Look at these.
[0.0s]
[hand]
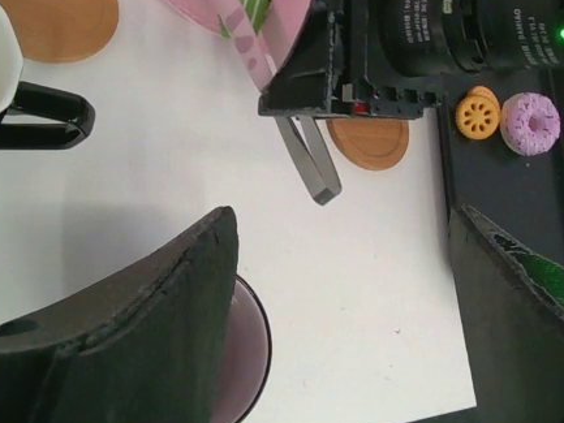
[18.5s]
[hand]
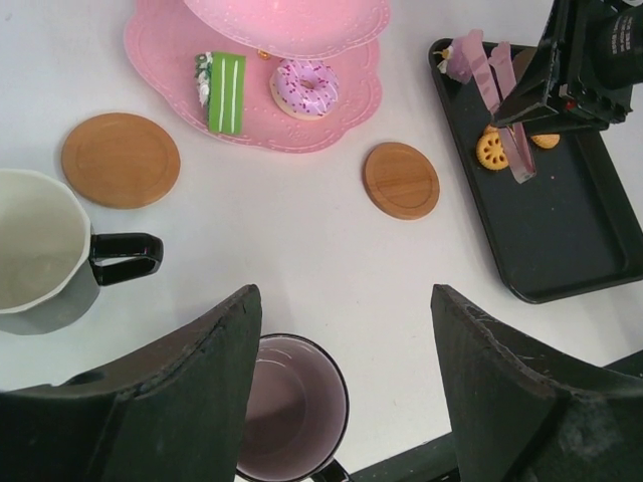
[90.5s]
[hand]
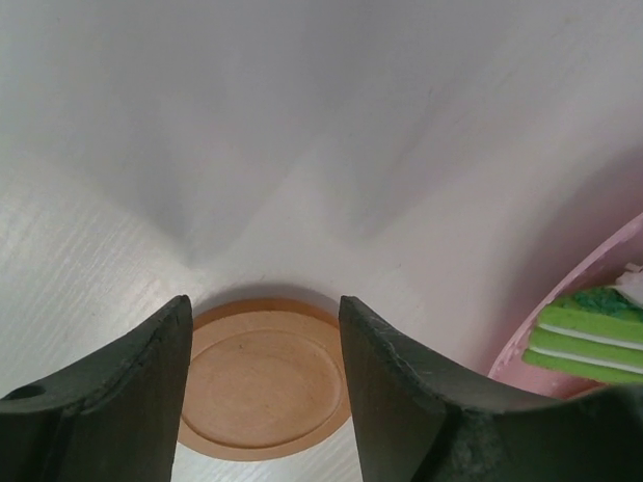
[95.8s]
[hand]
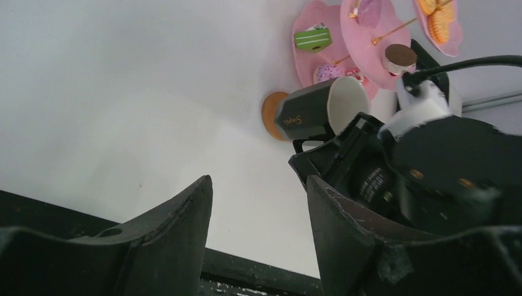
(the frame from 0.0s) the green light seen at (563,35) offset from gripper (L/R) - Right: 9.0 cm
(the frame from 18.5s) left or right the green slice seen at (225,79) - Left
